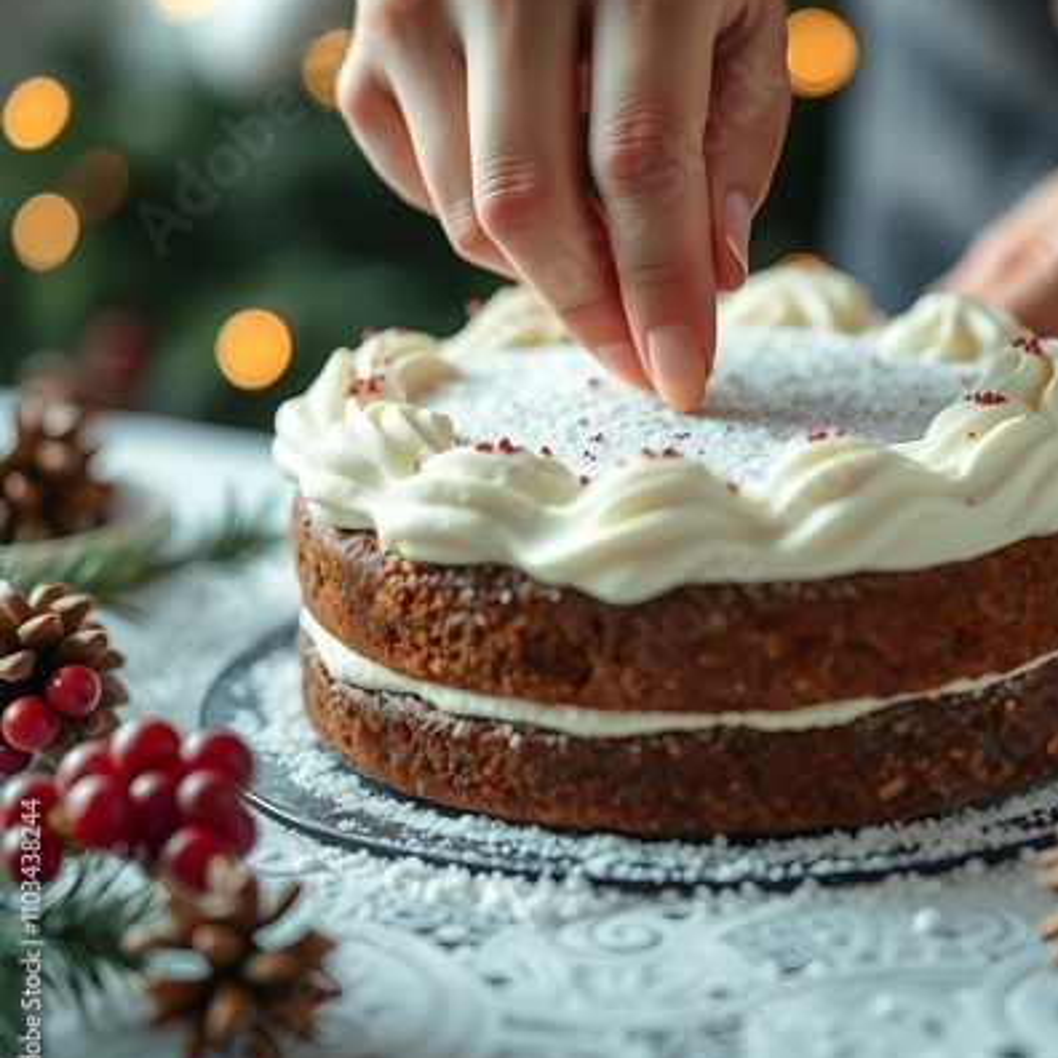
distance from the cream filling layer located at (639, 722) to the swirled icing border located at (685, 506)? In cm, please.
5.3 cm.
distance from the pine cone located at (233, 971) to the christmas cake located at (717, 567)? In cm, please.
14.1 cm.
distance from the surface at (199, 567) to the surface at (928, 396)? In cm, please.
25.7 cm.
